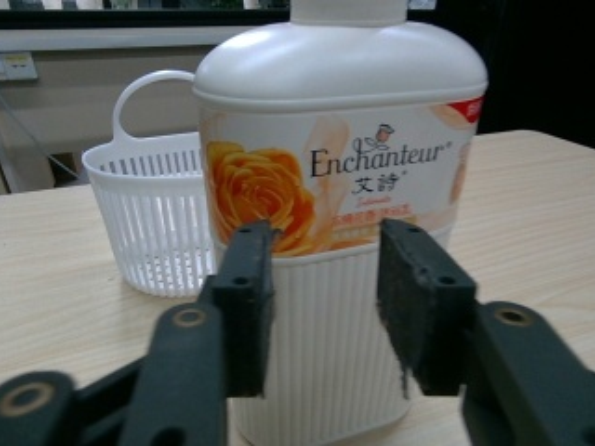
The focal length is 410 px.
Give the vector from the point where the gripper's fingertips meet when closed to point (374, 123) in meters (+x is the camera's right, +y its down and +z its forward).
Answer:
(0.015, -0.038, 0.009)

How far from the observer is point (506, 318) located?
0.070m

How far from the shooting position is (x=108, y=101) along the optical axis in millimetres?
1419

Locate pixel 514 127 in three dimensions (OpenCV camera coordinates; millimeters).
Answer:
(735, -325, 1368)

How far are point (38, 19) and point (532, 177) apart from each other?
3.294 ft

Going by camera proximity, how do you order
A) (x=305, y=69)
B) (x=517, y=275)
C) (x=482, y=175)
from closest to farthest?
(x=305, y=69), (x=517, y=275), (x=482, y=175)

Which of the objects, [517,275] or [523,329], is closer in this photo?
[523,329]

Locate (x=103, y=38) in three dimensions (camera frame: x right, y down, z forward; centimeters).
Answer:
(-62.8, -59.8, 129.1)

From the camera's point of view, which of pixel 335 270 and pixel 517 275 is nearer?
pixel 335 270

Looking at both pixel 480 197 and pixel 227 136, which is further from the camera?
pixel 480 197

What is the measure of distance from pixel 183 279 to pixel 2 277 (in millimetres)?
151

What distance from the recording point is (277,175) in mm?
125

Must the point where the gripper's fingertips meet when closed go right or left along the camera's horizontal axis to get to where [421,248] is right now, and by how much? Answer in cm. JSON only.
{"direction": "right", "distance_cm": 1.8}

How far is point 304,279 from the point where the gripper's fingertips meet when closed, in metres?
0.034

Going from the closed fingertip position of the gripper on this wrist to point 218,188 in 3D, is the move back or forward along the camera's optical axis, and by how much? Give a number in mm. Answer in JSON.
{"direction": "forward", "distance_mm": 23}

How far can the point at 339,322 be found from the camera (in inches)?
6.19

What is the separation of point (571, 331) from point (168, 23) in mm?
1025

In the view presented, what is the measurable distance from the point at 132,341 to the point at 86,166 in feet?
0.381

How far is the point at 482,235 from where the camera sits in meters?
0.374

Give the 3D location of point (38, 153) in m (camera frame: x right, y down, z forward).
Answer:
(-0.927, -0.249, 1.426)

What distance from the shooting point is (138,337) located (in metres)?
0.263

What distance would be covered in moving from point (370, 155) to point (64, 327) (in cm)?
24.5

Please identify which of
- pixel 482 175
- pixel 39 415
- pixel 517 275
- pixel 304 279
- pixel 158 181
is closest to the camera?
pixel 39 415

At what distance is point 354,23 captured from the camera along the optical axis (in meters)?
0.123

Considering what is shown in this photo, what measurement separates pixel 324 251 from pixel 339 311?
0.029m

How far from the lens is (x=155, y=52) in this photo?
1393 mm

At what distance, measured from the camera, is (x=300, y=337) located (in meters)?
0.157
